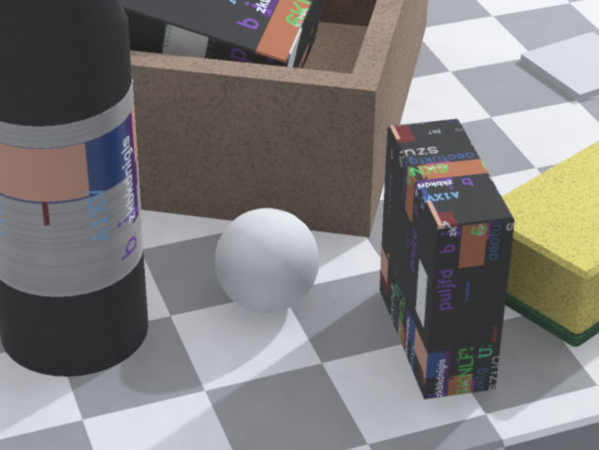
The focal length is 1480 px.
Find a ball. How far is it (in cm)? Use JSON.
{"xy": [267, 260], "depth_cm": 58.4}
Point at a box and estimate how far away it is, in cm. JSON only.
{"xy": [444, 257], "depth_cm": 53.0}
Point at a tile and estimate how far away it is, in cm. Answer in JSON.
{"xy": [569, 65], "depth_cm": 77.3}
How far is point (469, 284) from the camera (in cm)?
54.0
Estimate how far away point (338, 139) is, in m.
0.629
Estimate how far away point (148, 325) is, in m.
0.603
